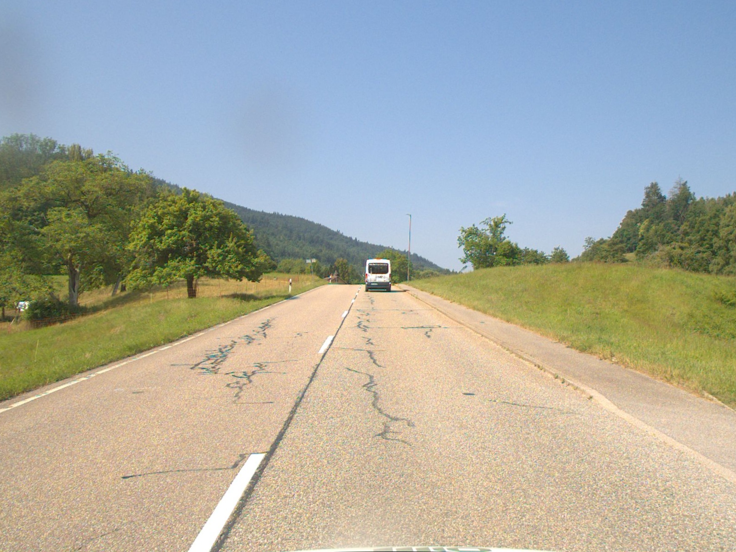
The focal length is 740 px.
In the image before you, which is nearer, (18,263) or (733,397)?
(733,397)

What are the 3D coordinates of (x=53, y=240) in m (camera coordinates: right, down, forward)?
(-21.99, -2.39, 52.64)

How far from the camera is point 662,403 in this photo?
29.6ft

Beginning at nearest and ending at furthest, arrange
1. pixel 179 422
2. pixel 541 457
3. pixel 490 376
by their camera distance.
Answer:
1. pixel 541 457
2. pixel 179 422
3. pixel 490 376

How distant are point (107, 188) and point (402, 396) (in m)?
50.0

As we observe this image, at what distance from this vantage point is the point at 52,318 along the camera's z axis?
54.7 m

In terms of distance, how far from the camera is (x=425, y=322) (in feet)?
80.3

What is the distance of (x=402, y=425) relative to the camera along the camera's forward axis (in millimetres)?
7609

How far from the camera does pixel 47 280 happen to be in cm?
5200

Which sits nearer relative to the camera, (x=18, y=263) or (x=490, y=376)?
(x=490, y=376)

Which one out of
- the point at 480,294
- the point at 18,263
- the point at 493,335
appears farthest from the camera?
the point at 18,263

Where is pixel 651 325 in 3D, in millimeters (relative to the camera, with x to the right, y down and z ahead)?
(7886, 1309, 20432)

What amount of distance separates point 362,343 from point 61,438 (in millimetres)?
9774

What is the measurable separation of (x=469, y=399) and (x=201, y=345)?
9.70 metres

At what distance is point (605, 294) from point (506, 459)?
2231 centimetres

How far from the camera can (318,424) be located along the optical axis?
775 cm

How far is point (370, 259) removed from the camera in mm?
57282

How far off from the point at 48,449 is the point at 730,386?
835 centimetres

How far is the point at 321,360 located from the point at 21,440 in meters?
6.42

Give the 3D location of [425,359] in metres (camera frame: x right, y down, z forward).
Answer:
(1.05, 1.47, 13.59)

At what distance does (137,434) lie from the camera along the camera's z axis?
25.2ft

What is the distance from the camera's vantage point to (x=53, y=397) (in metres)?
10.2

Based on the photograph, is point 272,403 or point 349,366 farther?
point 349,366
